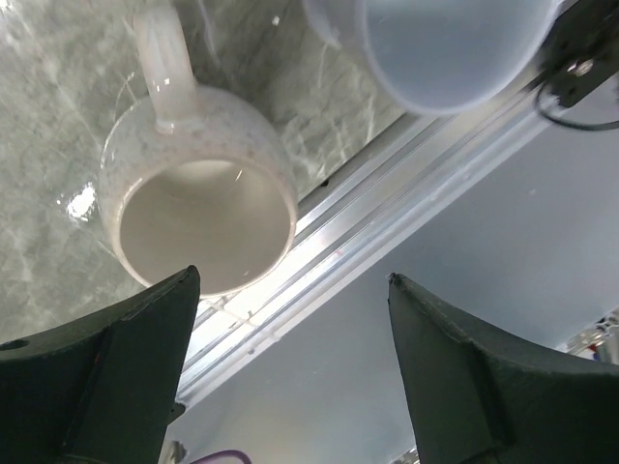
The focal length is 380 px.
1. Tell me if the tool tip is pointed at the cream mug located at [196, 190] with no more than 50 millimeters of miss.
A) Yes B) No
B
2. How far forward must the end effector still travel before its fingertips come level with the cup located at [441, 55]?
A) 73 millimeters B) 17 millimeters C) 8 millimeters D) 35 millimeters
A
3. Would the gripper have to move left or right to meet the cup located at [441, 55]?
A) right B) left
A
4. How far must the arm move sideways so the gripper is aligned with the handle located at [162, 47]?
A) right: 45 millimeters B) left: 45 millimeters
B
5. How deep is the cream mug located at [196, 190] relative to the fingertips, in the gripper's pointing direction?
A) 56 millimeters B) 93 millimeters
B
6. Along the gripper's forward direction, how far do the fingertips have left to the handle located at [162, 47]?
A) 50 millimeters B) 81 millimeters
A
